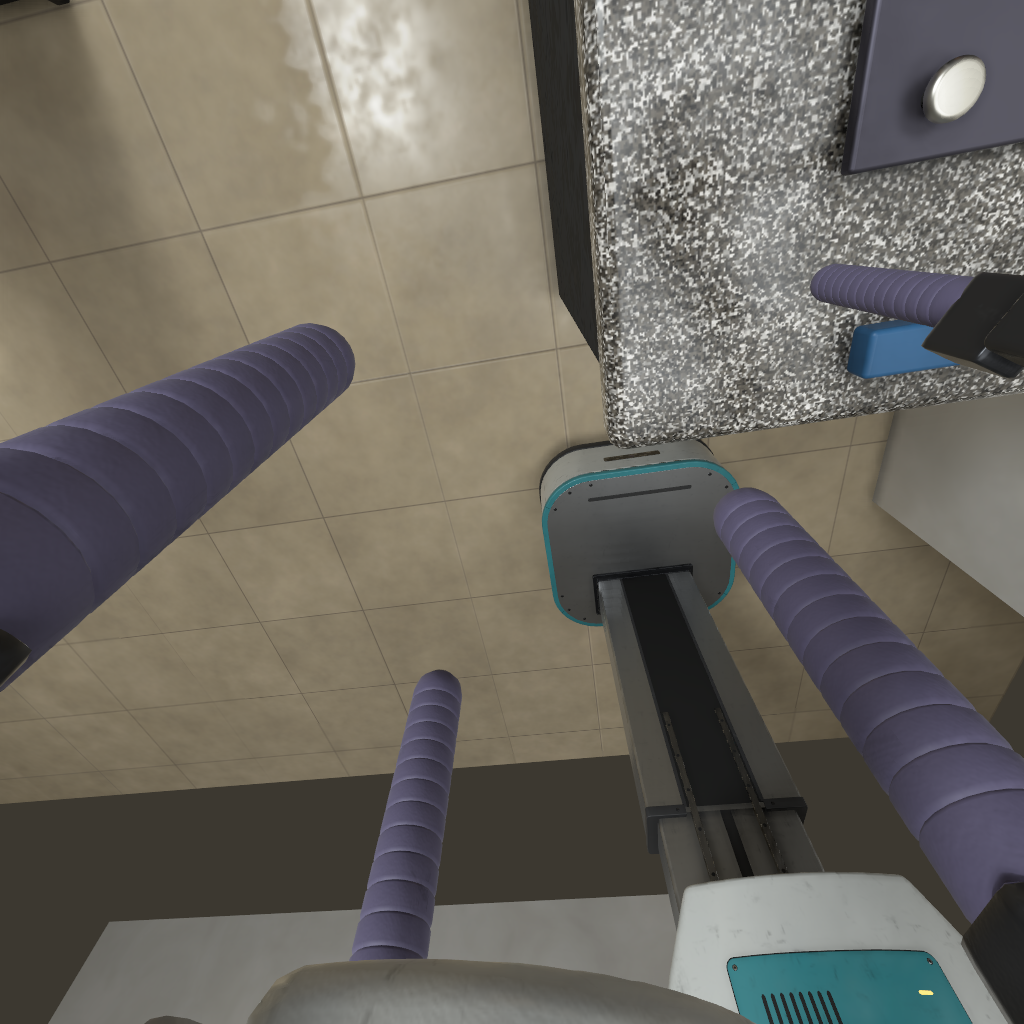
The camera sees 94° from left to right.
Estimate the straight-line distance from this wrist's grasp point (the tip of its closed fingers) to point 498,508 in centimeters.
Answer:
134.8

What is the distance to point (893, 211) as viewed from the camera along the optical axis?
0.305 meters

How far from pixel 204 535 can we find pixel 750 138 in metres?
1.752

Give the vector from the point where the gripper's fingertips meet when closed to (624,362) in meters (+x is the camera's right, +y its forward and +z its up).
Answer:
(0.087, 0.216, 0.119)

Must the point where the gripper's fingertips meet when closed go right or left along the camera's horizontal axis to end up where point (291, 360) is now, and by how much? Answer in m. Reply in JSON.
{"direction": "left", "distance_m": 0.037}

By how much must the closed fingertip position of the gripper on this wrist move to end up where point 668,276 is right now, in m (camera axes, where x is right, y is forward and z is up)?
(0.111, 0.186, 0.169)

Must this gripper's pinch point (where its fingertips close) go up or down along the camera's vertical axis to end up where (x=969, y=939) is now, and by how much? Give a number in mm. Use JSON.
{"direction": "down", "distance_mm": 44}

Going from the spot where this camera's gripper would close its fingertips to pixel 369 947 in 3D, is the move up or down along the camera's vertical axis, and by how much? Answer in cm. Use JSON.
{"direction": "down", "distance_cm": 8.7}

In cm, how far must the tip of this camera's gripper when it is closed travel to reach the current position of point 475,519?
137.4

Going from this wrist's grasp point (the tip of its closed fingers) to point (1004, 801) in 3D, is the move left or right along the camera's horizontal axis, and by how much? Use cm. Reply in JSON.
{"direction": "right", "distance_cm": 6.1}

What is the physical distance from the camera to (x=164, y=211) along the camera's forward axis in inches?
43.30

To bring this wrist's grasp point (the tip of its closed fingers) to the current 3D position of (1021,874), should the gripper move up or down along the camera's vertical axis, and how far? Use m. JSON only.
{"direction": "down", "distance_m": 0.033}

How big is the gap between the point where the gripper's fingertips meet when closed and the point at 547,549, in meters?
1.117

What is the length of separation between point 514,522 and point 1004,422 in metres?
1.173

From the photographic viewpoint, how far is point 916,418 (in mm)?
1231

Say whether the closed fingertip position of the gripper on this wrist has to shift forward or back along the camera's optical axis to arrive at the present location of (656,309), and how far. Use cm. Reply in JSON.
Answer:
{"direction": "forward", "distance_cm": 19.7}

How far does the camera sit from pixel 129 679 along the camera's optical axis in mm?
1933

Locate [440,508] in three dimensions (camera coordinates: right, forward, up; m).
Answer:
(-0.226, 1.492, 0.011)

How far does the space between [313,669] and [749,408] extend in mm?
1932

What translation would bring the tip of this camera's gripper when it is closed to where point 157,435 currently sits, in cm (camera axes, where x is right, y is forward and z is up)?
(-3.7, -8.8, 1.5)
